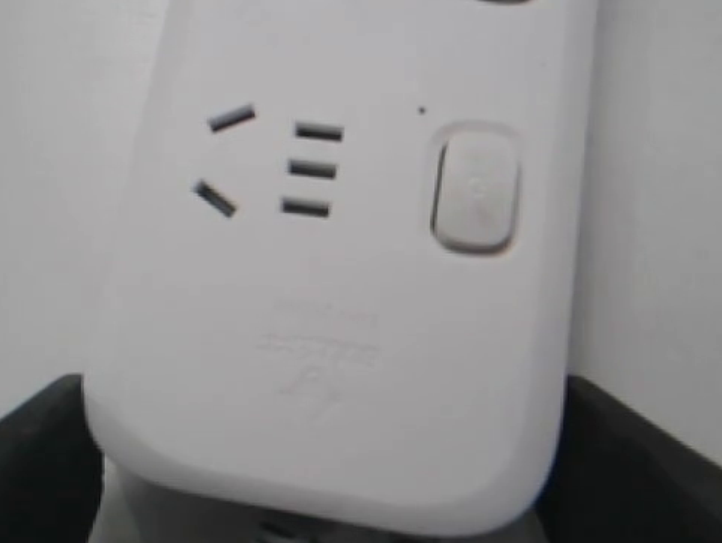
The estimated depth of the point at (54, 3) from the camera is 15.5 centimeters.
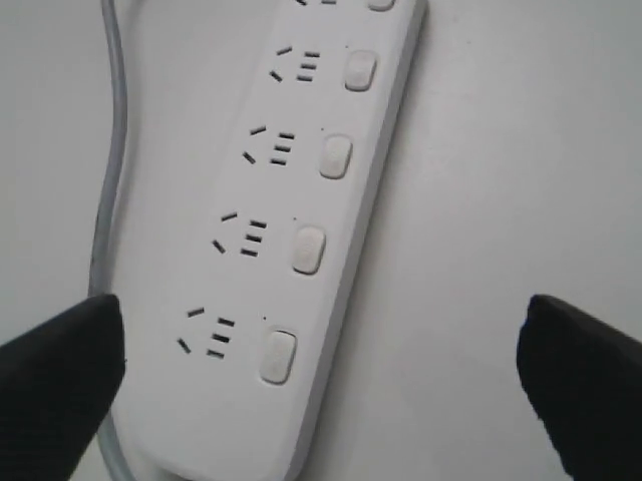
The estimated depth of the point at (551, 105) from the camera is 22.7 centimeters.
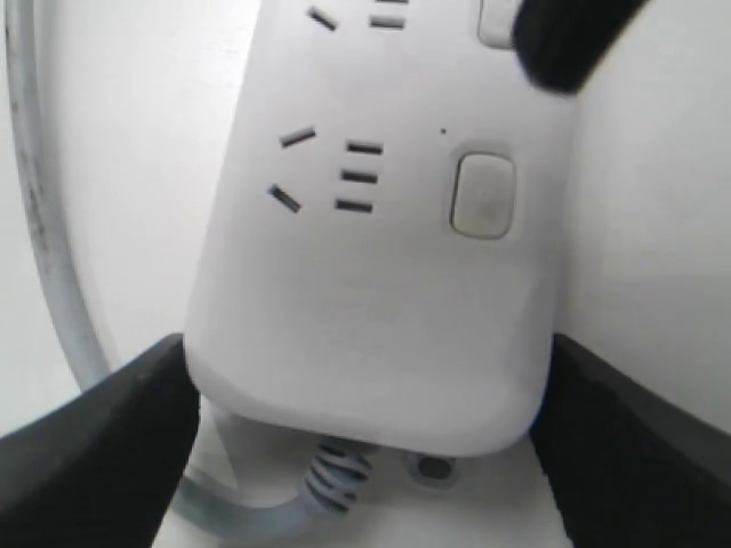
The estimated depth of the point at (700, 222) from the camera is 13.6 centimeters.
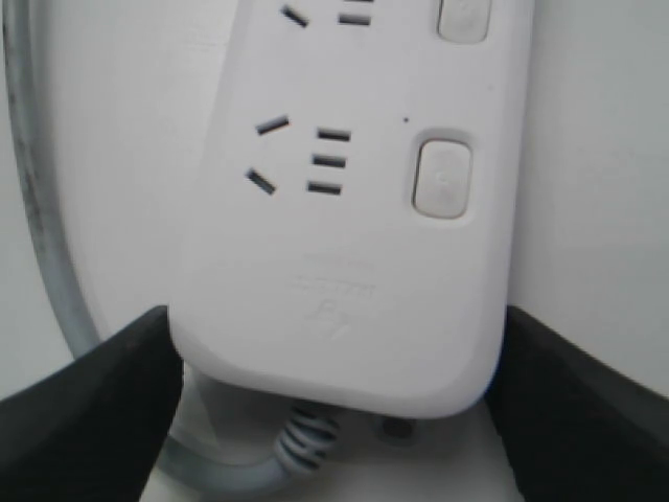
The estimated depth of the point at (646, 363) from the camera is 12.7 centimeters.
